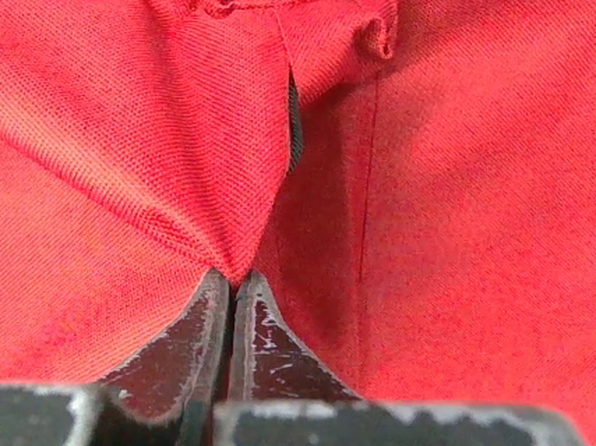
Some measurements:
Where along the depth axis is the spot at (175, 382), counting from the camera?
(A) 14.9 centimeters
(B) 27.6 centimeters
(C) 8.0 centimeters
(C) 8.0 centimeters
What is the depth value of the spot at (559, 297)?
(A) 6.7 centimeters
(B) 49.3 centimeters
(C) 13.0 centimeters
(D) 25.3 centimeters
(D) 25.3 centimeters
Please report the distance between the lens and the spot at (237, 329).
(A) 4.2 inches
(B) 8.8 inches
(A) 4.2 inches
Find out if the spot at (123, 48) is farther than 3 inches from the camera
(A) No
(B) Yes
(B) Yes
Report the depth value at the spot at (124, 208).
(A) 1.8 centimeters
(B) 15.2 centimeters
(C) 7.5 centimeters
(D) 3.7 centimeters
(B) 15.2 centimeters
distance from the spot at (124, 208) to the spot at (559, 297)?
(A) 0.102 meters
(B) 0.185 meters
(B) 0.185 meters
